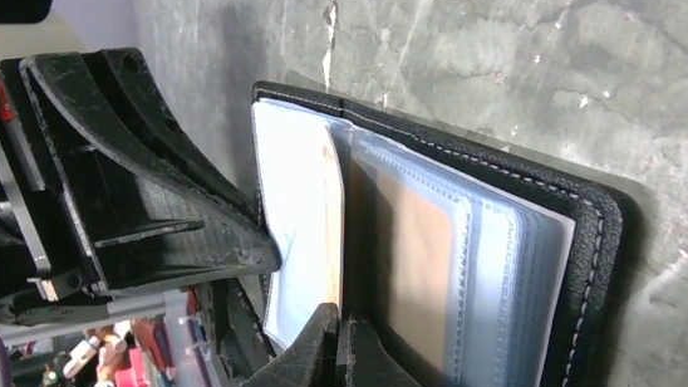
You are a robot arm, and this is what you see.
The straight-line distance between the gripper tips and the black card holder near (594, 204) is 8 cm.
